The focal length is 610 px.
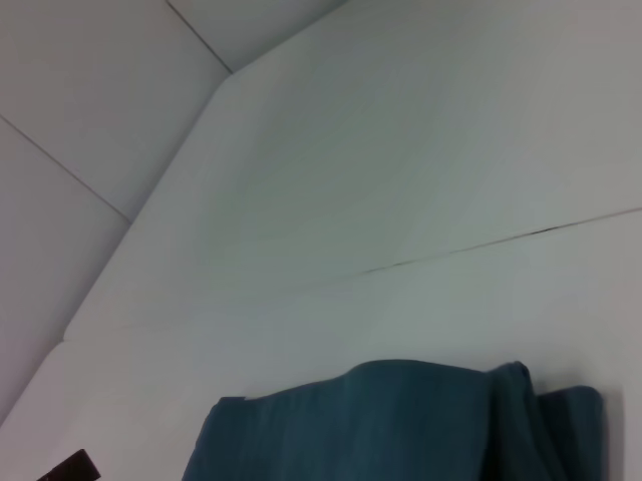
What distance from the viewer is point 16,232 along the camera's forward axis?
0.85 m

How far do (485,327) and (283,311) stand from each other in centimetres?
20.4

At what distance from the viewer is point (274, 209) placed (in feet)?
2.18

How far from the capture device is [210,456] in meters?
0.45

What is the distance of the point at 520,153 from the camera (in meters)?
0.45

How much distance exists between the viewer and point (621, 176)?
1.231 feet

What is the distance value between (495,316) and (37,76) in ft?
2.65

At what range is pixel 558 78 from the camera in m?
0.48

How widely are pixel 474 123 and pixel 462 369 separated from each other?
25.2 cm

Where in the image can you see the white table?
(401, 200)

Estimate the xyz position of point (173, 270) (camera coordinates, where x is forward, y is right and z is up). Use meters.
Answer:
(0.744, -0.188, -0.033)

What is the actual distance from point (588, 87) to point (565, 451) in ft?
0.93

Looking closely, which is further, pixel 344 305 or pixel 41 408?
pixel 41 408

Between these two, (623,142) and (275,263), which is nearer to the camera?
(623,142)

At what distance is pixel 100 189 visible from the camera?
0.96m

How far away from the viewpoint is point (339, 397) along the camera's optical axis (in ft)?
1.33

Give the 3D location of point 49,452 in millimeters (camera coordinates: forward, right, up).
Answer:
(649, -293, -222)

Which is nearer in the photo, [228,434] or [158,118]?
[228,434]
